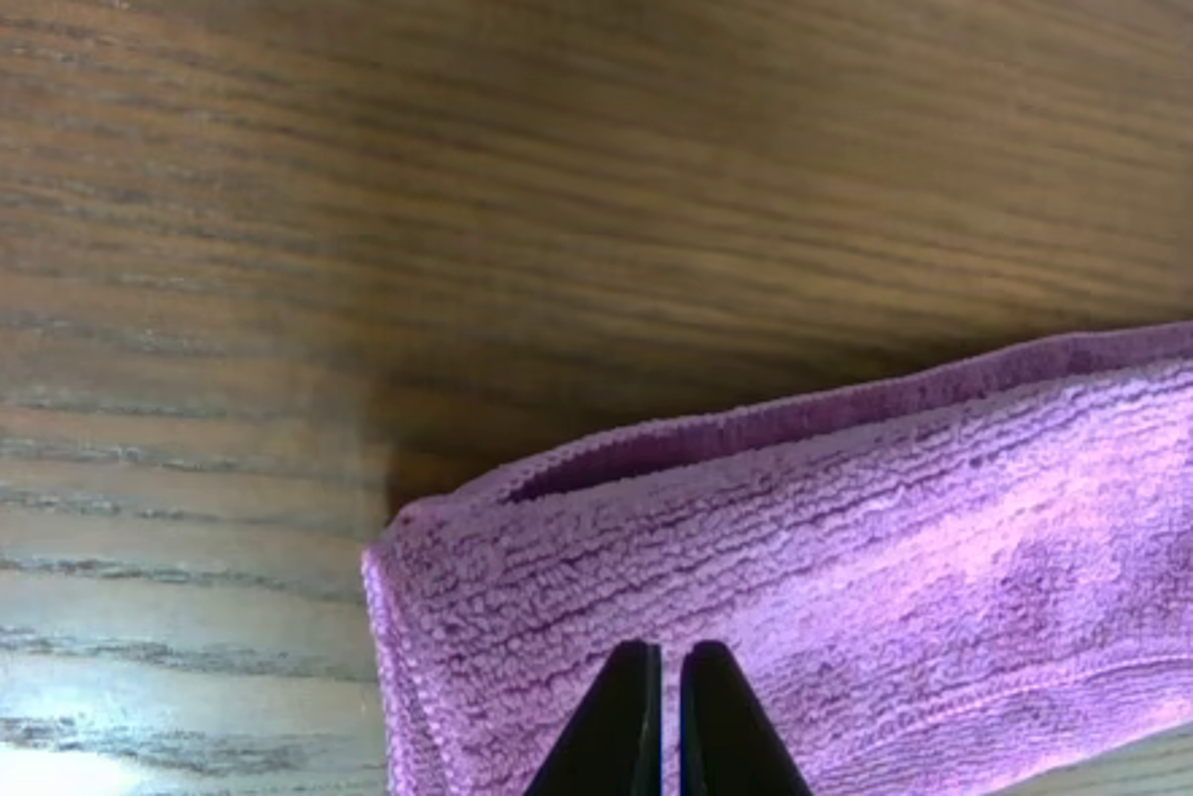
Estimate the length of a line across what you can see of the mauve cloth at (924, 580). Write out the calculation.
Real size ≈ 10.9 cm
Opposite edges: (883, 382), (970, 794)
Size in the image = √((970 − 883)² + (794 − 382)²) = 421 px
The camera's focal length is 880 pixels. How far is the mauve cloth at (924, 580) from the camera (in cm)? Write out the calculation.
Depth = focal length × real size / size in the image = 880 × 10.9 / 421 = 22.8 cm
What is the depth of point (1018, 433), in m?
0.204
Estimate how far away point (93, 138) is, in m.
0.155
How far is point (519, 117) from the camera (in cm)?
18.2
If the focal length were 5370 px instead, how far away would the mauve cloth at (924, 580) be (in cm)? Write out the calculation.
Depth = focal length × real size / size in the image = 5370 × 10.9 / 421 = 139.0 cm
